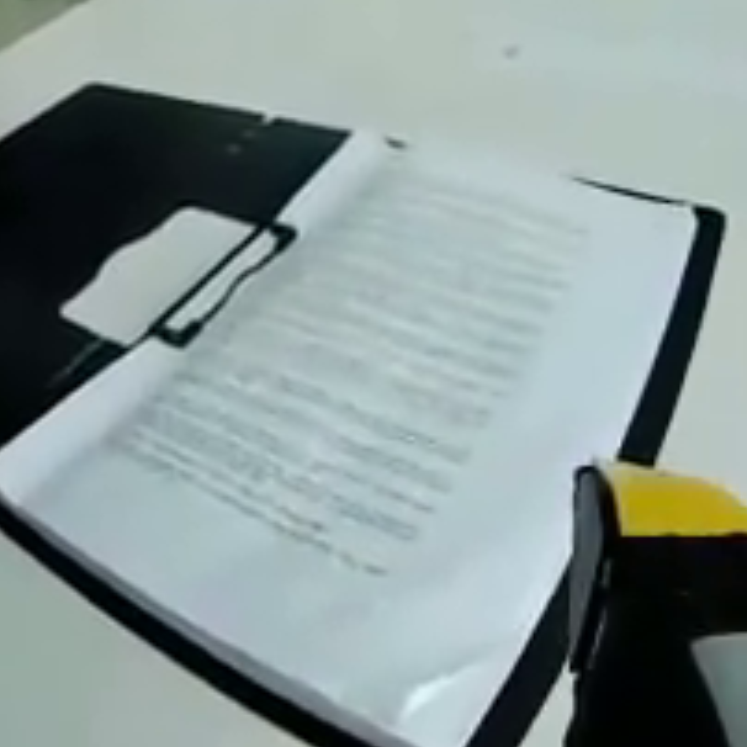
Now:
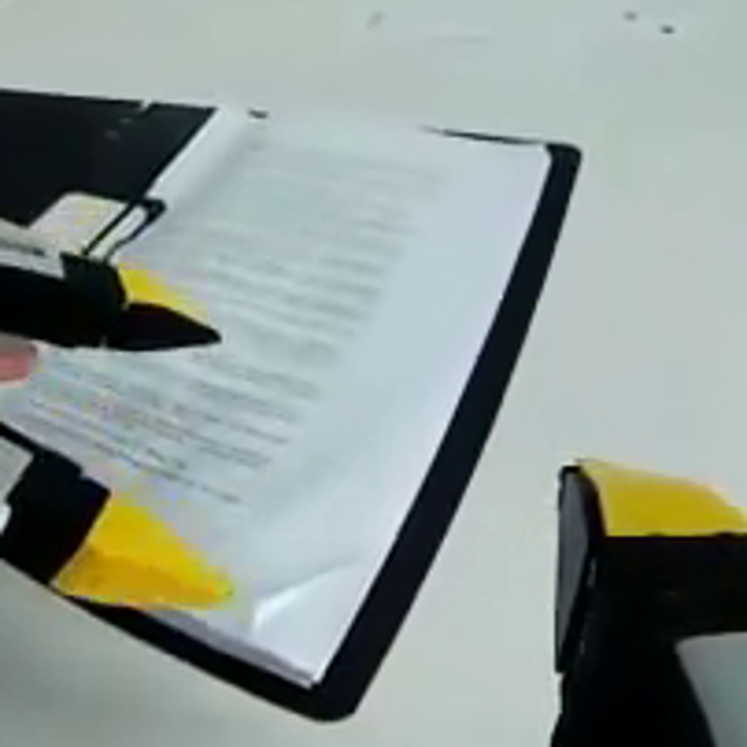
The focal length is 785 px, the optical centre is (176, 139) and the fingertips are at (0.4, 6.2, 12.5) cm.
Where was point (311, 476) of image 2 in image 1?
[462, 552]
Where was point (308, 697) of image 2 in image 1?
out of view
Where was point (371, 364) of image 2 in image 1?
[524, 430]
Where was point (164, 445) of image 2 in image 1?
[300, 504]
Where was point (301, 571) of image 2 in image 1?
[450, 658]
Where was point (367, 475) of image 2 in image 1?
[516, 554]
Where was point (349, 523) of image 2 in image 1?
[497, 607]
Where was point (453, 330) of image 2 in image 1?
[602, 399]
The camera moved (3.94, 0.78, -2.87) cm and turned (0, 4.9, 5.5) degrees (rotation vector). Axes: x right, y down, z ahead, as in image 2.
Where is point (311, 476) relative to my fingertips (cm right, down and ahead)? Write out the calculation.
Same point in image 1: (462, 552)
Lens distortion: too large to triangulate
Estimated depth: about 26.1 cm
Right of the camera: about 4.9 cm
Down from the camera: about 12.1 cm
From the fingertips = (right, down, depth) - fingertips = (4.9, 12.1, 26.1) - (0.4, 6.2, 12.5) = (4.5, 5.9, 13.6) cm
Between the fingers? no
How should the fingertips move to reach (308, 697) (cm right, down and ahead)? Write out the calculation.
Same point in image 1: out of view, so can't triangulate
Estimated depth: about 19.7 cm
Right of the camera: about 4.1 cm
Down from the camera: about 17.4 cm
From the fingertips = (right, down, depth) - fingertips = (4.1, 17.4, 19.7) - (0.4, 6.2, 12.5) = (3.7, 11.2, 7.2) cm
Between the fingers? no
